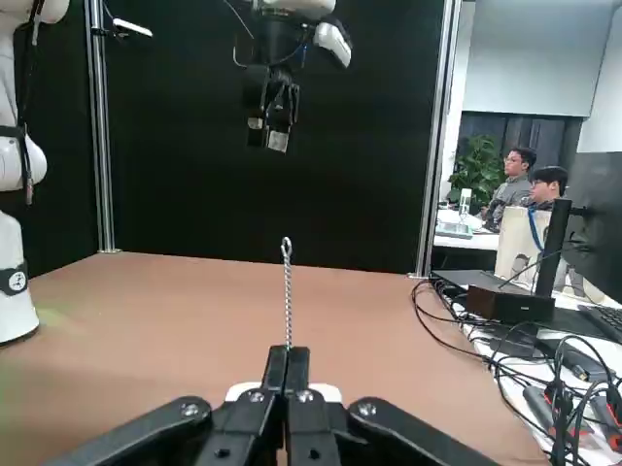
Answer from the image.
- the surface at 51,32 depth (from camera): 1.046 m
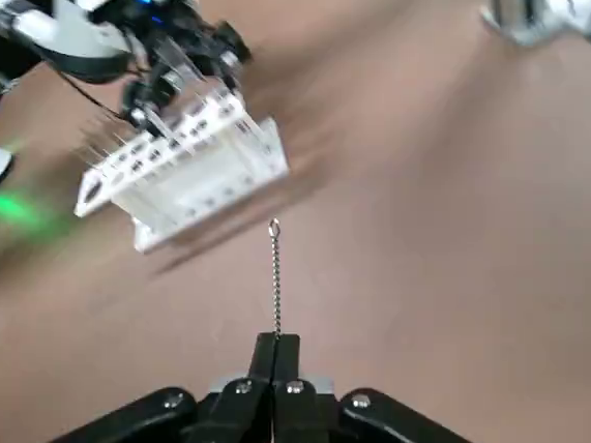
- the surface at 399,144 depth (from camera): 0.393 m
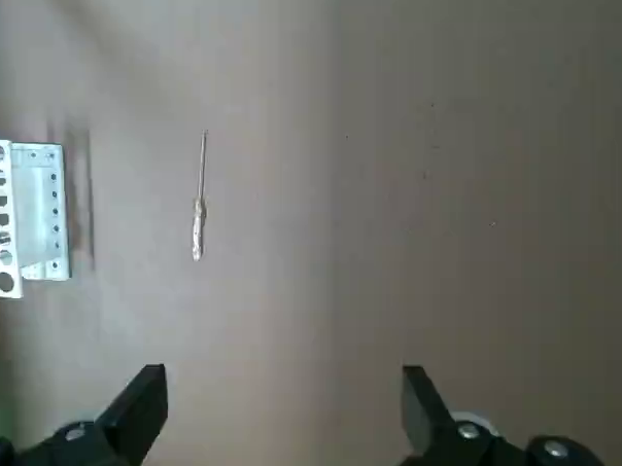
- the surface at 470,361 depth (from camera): 0.580 m
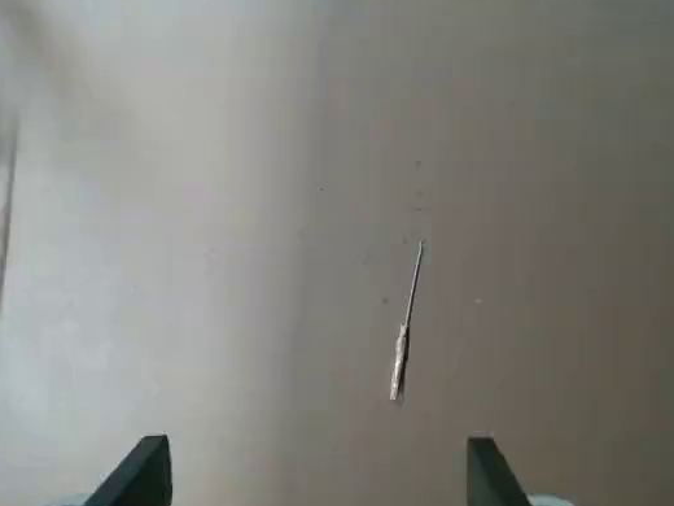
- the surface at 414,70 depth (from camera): 0.613 m
